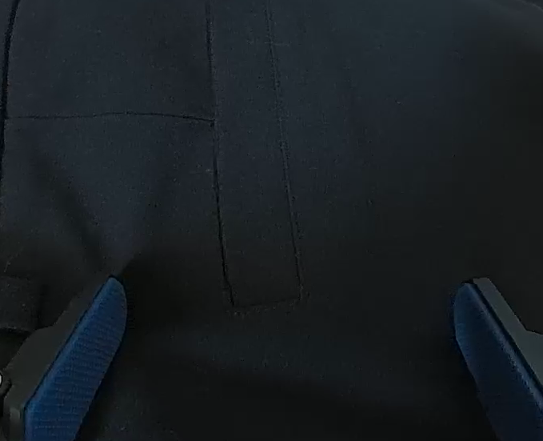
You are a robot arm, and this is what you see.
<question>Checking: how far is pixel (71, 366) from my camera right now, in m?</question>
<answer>0.085</answer>
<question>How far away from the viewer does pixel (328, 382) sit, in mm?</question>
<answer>110</answer>
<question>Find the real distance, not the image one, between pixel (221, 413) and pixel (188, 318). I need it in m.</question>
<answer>0.024</answer>
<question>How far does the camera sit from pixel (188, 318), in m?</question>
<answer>0.116</answer>
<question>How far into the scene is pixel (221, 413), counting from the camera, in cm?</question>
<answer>10.6</answer>
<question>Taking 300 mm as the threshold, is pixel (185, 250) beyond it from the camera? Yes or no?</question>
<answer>No</answer>
